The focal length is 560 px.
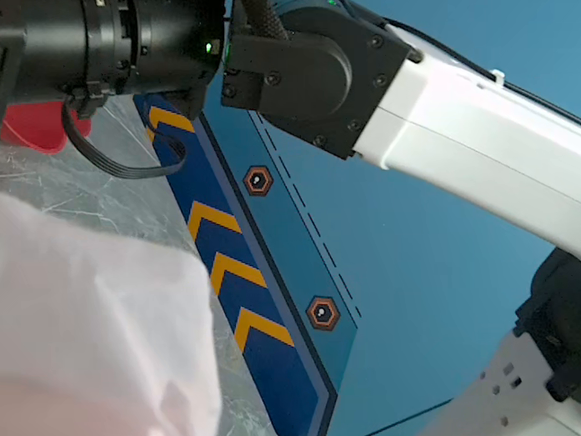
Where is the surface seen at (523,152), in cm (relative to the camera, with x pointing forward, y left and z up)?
(28.5, -10.5, 3.1)

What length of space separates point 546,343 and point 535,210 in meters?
0.105

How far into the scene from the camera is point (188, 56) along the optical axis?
0.252 meters

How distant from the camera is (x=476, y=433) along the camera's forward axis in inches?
15.47

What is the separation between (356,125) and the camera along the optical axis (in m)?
0.265

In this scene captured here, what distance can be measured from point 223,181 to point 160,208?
0.466ft

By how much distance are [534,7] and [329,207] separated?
35.4cm

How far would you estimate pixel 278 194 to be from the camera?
843mm

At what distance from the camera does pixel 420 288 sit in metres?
0.799

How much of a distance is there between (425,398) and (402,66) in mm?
617

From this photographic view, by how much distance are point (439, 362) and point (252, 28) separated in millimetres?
636

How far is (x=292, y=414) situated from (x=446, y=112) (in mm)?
625

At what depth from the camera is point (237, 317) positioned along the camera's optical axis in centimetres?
83.6

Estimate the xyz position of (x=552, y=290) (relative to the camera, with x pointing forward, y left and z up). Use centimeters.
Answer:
(37.6, -14.9, -3.7)

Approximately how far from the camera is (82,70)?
22.3 centimetres

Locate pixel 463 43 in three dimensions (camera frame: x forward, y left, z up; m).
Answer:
(0.778, -0.221, 0.221)

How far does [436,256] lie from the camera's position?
79.4 cm

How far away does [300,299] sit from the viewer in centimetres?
83.4
